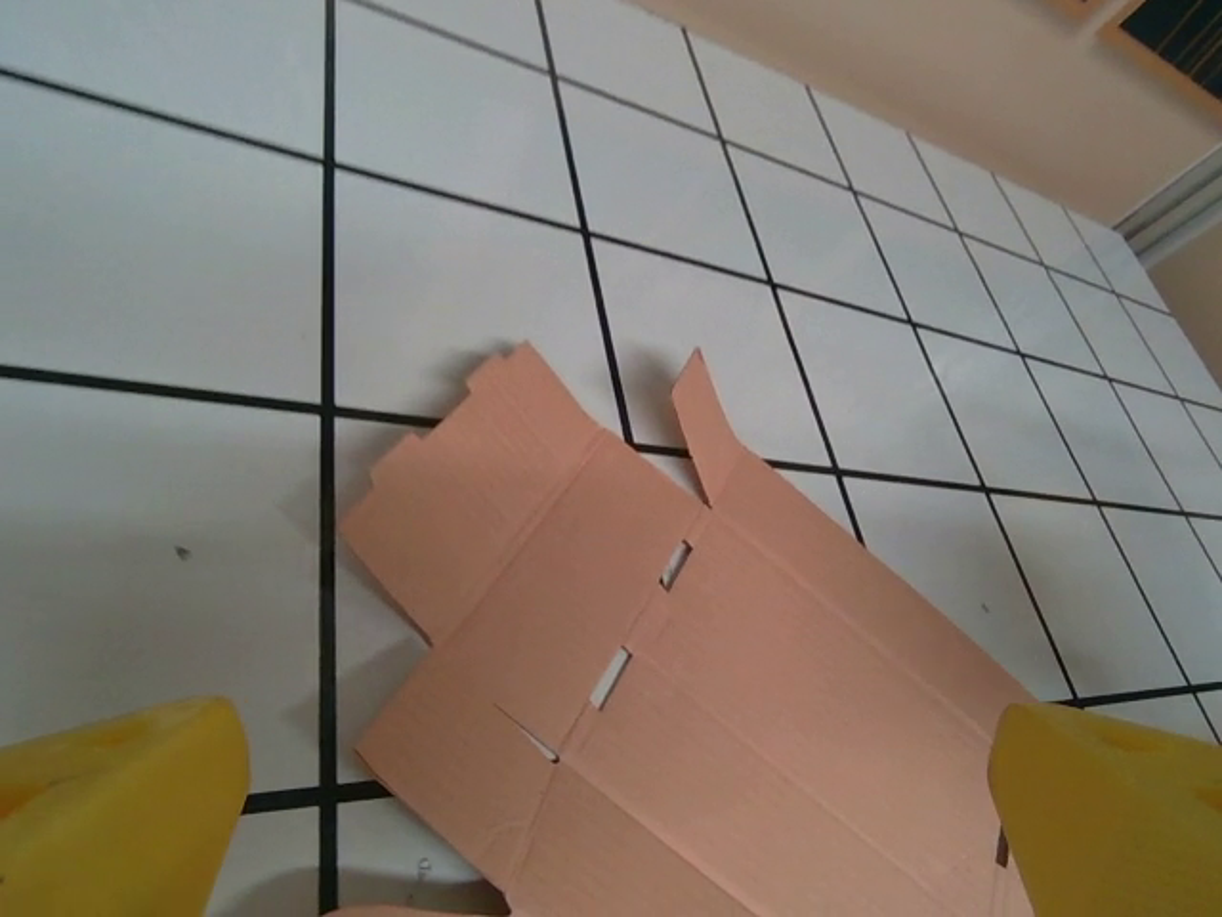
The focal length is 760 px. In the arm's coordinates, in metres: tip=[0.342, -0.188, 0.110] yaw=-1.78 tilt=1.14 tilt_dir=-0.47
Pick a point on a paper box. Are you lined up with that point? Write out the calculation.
Paper box: at (764, 709)
Where the gripper would land if lowered vertically: (390, 846)
Gap right in the image ~ 0.107 m
Gap up in the image ~ 0.045 m
Image right, in the arm's axes = (cos(yaw), sin(yaw)) = (cos(-1.78), sin(-1.78)) = (-0.208, -0.978)
Image up, in the arm's axes = (-sin(yaw), cos(yaw)) = (0.978, -0.208)
Move = gap right * image right + gap up * image up = 0.107 * (-0.208, -0.978) + 0.045 * (0.978, -0.208) = (0.022, -0.114) m
Goal = tip + move = (0.342, -0.188) + (0.022, -0.114) = (0.364, -0.302) m
Distance to move = sqrt(0.022**2 + (-0.114)**2) = 0.116 m
Lined up (within 0.02 m)? 0.116 >= 0.02, so no
